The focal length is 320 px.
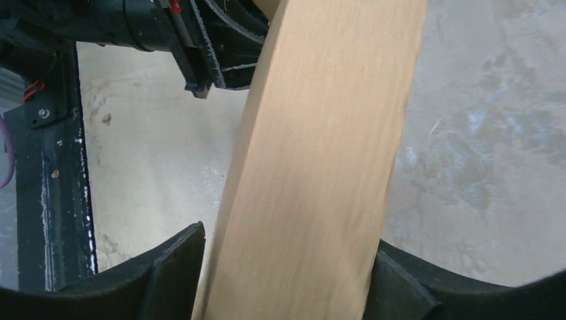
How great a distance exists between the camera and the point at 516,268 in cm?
28.7

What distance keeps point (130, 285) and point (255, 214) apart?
0.125 ft

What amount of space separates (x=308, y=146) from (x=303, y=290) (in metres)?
0.04

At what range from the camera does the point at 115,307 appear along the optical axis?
0.06m

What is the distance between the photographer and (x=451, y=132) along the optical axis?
0.33 meters

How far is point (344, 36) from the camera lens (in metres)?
0.11

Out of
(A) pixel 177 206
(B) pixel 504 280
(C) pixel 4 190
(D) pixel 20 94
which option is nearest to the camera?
(B) pixel 504 280

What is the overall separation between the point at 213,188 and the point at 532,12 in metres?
0.39

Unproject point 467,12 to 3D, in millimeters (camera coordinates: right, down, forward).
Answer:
(201, -160, 348)

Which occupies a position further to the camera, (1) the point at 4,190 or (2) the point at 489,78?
(1) the point at 4,190

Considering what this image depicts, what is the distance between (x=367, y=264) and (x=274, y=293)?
30 mm

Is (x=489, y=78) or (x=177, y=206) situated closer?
(x=489, y=78)

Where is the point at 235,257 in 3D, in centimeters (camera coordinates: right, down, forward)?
(-1.4, 2.9, 9.5)

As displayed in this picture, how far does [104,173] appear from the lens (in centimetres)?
41.3

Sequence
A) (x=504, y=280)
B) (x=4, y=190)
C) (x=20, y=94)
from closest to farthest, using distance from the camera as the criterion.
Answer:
(x=504, y=280) → (x=4, y=190) → (x=20, y=94)

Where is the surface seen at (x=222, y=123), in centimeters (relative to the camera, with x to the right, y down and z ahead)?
(-7.4, -4.5, 38.8)

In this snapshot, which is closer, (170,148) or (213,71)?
(213,71)

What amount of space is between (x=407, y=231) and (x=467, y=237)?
0.177ft

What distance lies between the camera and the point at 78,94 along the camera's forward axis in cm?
45.2

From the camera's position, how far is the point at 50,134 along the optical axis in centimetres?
44.4

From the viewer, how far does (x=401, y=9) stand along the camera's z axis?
11.0 centimetres

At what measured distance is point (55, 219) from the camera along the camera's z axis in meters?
0.41

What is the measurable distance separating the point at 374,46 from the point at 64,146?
0.47 meters
